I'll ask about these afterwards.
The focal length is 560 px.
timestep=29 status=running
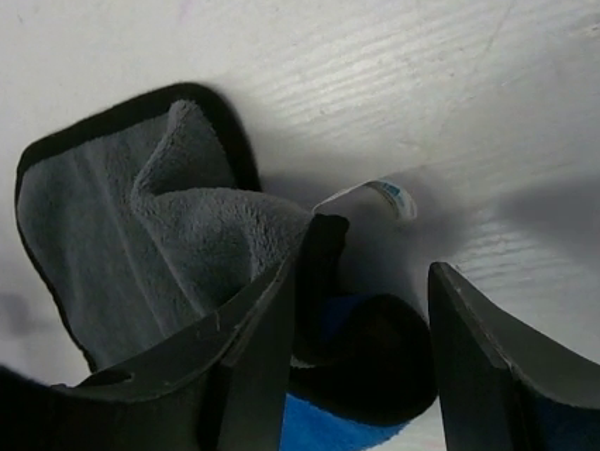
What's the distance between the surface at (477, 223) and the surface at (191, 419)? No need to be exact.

0.12m

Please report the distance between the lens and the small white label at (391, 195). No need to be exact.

0.18m

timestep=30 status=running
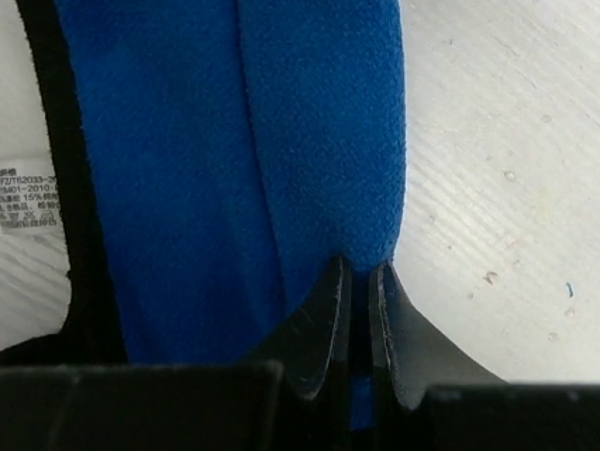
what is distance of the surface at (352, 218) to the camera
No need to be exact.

0.15m

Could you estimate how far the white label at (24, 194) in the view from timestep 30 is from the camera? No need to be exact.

0.17m

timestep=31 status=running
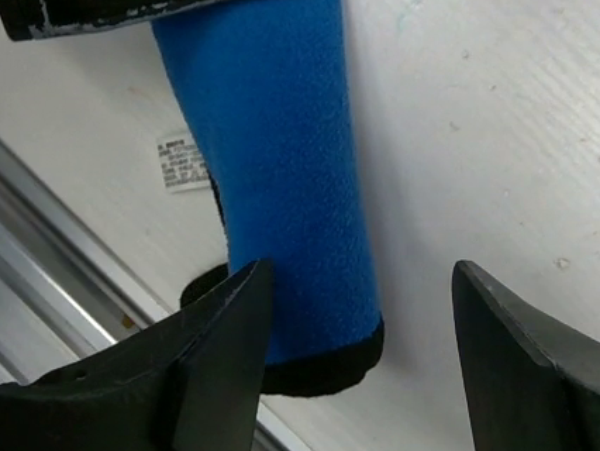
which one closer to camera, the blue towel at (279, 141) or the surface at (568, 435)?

the surface at (568, 435)

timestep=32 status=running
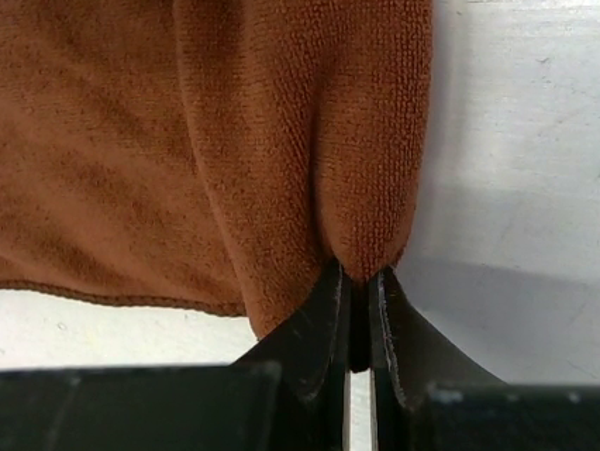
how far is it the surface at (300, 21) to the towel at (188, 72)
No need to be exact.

0.03m

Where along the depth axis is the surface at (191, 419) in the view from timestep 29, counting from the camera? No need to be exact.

0.07m

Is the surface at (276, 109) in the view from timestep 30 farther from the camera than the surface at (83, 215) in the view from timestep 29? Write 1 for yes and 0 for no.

0

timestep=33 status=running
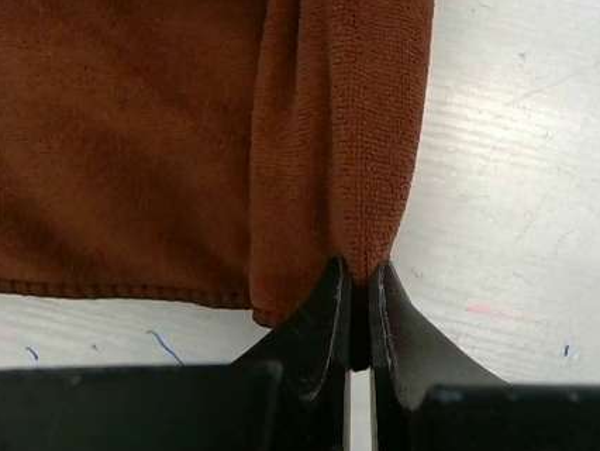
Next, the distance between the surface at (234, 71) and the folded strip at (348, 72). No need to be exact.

0.05m

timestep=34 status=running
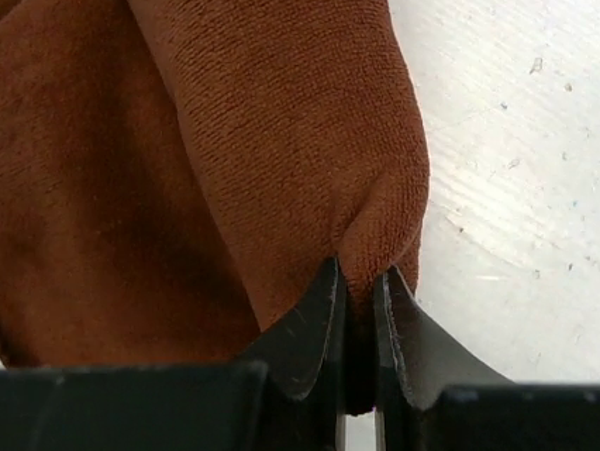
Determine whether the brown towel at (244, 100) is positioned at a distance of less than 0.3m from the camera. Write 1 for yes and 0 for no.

1

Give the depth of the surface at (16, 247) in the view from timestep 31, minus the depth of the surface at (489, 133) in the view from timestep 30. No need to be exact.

0.06m

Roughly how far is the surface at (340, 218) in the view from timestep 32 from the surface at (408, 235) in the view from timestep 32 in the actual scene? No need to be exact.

0.02m

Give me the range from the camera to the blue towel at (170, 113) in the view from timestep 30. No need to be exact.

0.17m

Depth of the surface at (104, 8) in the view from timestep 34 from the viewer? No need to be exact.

0.17m

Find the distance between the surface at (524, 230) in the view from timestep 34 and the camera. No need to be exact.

0.20m

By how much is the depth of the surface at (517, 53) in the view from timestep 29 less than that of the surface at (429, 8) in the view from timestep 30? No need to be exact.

0.04m

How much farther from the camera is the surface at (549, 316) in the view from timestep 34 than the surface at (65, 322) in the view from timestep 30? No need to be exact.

0.03m

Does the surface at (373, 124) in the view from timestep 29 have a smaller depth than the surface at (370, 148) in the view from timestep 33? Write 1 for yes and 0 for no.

0

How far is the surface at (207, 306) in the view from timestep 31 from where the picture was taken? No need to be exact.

0.11m

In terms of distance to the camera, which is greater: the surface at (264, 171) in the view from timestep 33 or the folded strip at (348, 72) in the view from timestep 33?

the surface at (264, 171) in the view from timestep 33

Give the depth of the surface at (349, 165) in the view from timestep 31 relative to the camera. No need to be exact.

0.17m

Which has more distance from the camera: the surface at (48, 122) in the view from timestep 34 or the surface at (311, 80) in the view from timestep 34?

the surface at (48, 122) in the view from timestep 34

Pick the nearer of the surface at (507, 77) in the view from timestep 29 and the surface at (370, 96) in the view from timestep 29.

the surface at (507, 77) in the view from timestep 29

